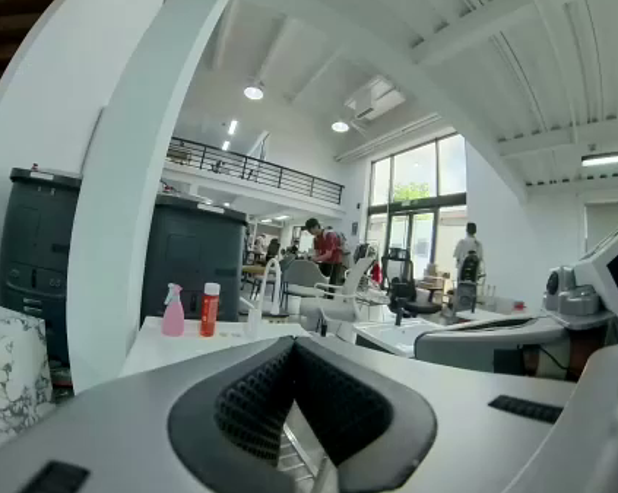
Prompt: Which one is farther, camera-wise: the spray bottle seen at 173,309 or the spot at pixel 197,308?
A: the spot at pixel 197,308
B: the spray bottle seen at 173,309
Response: A

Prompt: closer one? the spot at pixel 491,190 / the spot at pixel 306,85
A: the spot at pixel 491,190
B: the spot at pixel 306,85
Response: A

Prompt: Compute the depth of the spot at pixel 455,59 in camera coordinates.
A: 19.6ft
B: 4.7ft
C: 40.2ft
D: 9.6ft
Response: B

